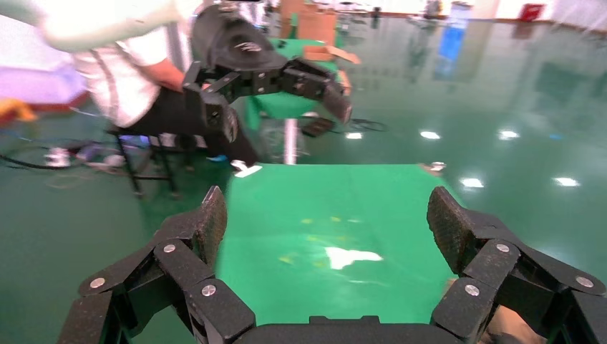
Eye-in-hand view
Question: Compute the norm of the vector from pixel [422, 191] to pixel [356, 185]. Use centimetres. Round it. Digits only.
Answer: 17

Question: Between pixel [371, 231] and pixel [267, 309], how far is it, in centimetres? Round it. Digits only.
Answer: 29

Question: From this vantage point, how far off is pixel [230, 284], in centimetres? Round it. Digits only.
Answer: 57

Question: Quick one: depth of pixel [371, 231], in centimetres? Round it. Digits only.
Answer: 69

